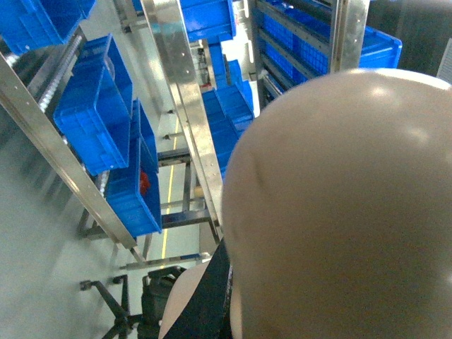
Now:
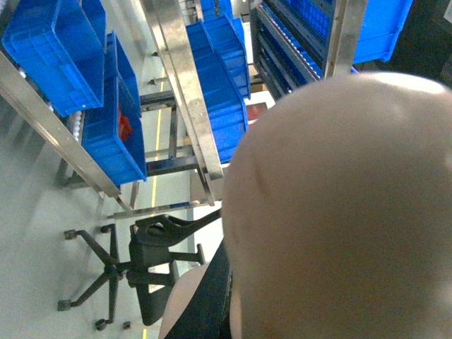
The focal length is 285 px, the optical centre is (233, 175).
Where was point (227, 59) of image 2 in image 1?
[238, 123]
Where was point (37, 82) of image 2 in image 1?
[75, 147]
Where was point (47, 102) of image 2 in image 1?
[81, 163]
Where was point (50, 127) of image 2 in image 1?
[81, 184]
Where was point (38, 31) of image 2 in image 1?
[83, 108]
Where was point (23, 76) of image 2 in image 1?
[65, 143]
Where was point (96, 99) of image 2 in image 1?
[123, 161]
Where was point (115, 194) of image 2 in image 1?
[130, 245]
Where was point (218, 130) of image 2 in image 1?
hidden
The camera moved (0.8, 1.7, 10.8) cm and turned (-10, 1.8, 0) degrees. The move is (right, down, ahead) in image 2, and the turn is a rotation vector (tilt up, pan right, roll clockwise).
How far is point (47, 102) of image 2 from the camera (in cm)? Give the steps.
In image 1: (81, 163)
Lens distortion: small
Without the rotation = (81, 163) rotated by (10, -1.8, 0) degrees = (66, 112)
Disparity in x = 66 - 47 = 19 px
Pixels from centre = 66 - 233 = -167 px
Depth = (focal length * move right - pixels from centre * move ahead) / disparity = (285 * 0.8 - (-167) * 10.8) / 19 = (228 - (-1803.6)) / 19 = 2031.6 / 19 = 106.9 cm
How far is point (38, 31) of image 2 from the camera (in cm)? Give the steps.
In image 1: (83, 108)
Lens distortion: small
Without the rotation = (83, 108) rotated by (10, -1.8, 0) degrees = (62, 51)
Disparity in x = 62 - 38 = 24 px
Pixels from centre = 62 - 233 = -171 px
Depth = (focal length * move right - pixels from centre * move ahead) / disparity = (285 * 0.8 - (-171) * 10.8) / 24 = (228 - (-1846.8)) / 24 = 2074.8 / 24 = 86.5 cm
